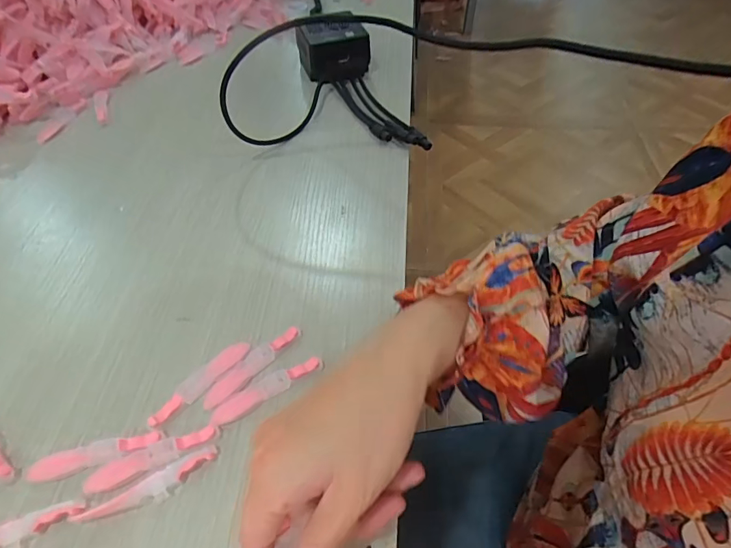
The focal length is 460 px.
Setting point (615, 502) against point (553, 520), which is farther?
point (553, 520)

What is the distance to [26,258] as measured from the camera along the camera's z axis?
393mm

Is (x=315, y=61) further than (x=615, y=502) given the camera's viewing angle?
Yes

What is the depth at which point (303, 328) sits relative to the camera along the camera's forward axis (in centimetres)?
34.0

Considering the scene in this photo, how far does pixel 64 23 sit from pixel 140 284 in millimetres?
451

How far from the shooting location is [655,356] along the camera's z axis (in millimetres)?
267

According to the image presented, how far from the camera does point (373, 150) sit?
1.563 ft

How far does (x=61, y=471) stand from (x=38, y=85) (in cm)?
45.8

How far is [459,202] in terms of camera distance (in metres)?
1.45

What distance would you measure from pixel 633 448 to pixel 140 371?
1.014 feet

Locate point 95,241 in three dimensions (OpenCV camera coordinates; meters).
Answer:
(-0.233, -0.028, 0.397)

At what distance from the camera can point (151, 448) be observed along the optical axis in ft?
0.92

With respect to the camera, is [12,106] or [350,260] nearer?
[350,260]

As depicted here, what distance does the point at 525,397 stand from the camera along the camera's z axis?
10.71 inches

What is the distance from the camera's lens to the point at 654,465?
23.3 centimetres

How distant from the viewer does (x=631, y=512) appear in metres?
0.24

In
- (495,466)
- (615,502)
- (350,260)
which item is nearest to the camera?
(615,502)

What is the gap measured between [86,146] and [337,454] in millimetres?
457

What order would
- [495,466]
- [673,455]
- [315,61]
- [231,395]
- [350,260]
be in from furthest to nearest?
[315,61] → [495,466] → [350,260] → [231,395] → [673,455]

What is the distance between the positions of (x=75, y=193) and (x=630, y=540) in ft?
1.68

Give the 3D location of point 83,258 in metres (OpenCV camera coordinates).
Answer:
(-0.237, -0.013, 0.387)

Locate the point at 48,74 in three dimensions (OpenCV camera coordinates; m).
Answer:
(-0.368, -0.232, 0.534)

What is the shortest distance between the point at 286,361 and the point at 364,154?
24.6 cm
